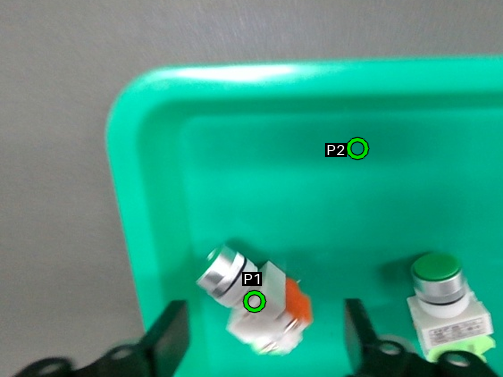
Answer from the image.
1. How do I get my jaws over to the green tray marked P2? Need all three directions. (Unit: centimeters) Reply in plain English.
Go 4.8 cm right, 8.6 cm up and 3.2 cm forward.
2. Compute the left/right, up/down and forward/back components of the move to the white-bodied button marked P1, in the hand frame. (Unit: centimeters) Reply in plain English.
0.7 cm left, 0.6 cm up and 1.8 cm forward to get there.
